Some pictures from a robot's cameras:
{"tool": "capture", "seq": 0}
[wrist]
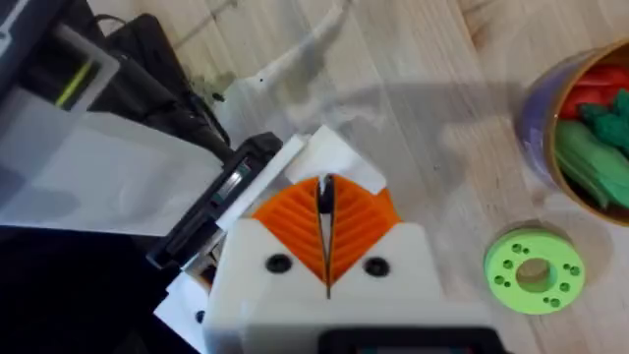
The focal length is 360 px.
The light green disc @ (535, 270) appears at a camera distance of 375 millimeters.
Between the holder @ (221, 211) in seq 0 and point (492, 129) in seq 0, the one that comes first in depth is the holder @ (221, 211) in seq 0.
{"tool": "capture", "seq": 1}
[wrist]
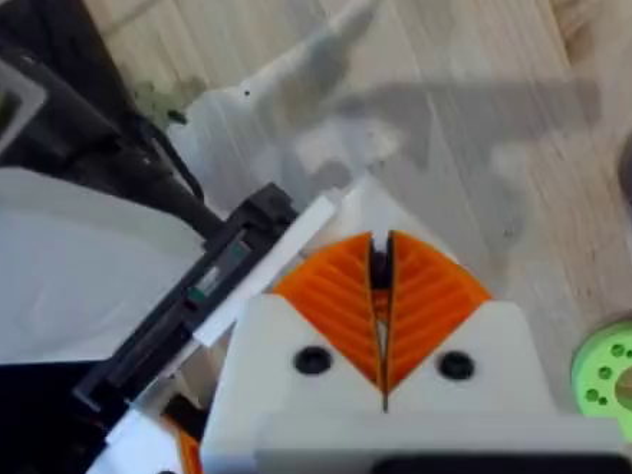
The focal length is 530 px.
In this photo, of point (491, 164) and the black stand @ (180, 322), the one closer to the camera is the black stand @ (180, 322).
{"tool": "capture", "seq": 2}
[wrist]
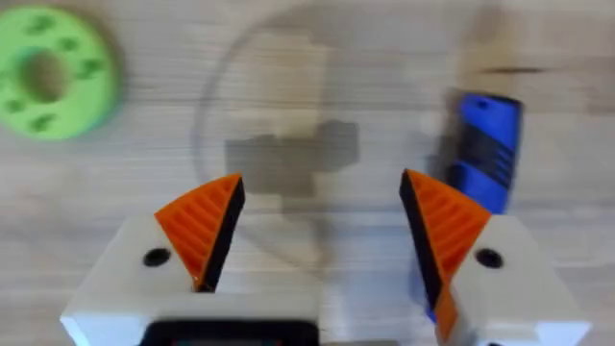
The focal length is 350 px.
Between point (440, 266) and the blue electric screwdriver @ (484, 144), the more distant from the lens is the blue electric screwdriver @ (484, 144).
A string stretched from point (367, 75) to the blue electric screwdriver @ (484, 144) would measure 101 millimeters.
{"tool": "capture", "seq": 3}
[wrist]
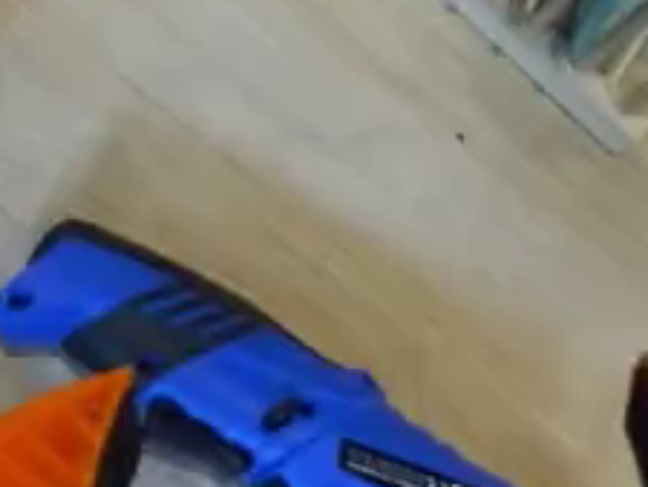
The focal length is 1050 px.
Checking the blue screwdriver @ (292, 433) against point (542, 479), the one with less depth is the blue screwdriver @ (292, 433).
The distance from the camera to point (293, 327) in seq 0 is 90 millimeters.
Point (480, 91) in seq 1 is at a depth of 338 millimeters.
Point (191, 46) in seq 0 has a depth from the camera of 393 millimeters.
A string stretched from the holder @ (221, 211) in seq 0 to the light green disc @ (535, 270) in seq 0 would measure 337 millimeters.
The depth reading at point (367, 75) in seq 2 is 272 millimeters.
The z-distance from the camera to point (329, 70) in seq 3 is 412 millimeters.
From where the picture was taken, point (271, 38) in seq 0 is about 375 millimeters away.
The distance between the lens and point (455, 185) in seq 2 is 273 millimeters.
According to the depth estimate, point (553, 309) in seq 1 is 365 millimeters from the camera.
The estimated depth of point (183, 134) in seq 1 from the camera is 383 millimeters.
